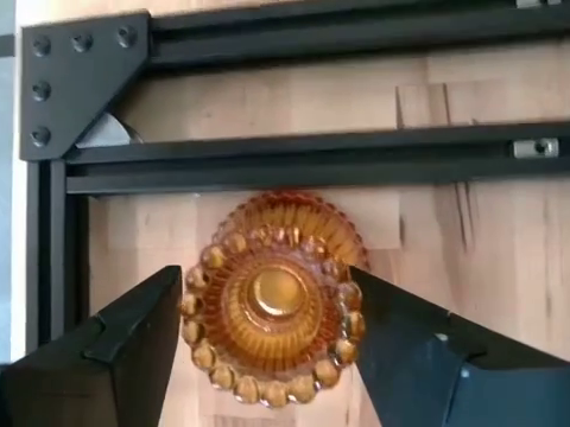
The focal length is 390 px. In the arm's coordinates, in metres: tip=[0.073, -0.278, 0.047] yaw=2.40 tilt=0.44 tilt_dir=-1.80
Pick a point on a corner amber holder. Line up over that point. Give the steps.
Corner amber holder: pixel (272, 295)
Going straight down, the gripper lands at: (266, 279)
Error right in the image ≈ 0.003 m
Error up in the image ≈ -0.002 m
Image right, in the arm's axes = (cos(yaw), sin(yaw)) = (cos(2.40), sin(2.40)) = (-0.737, 0.675)
Image up, in the arm's axes = (-sin(yaw), cos(yaw)) = (-0.675, -0.737)
Move = error right · image right + error up · image up = 0.003 · (-0.737, 0.675) + (-0.002) · (-0.675, -0.737) = (-0.001, 0.003) m
New position = tip + move = (0.073, -0.278) + (-0.001, 0.003) = (0.072, -0.275) m
Length of the move = √((-0.001)² + 0.003²) = 0.003 m
Lined up before moving (within 0.02 m)? 0.003 < 0.02, so yes
